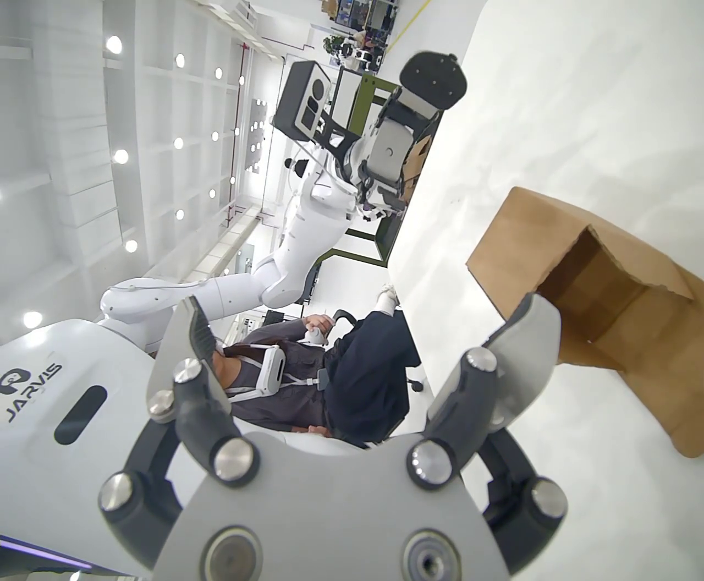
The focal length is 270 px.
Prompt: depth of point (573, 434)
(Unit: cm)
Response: 19.2 centimetres

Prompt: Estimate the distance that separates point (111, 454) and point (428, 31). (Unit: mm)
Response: 3640 millimetres

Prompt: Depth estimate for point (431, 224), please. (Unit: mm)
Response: 523 millimetres

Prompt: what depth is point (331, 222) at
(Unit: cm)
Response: 44.8 centimetres

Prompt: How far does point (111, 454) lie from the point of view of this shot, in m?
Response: 0.274 metres

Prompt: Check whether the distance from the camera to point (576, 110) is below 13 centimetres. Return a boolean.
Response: false

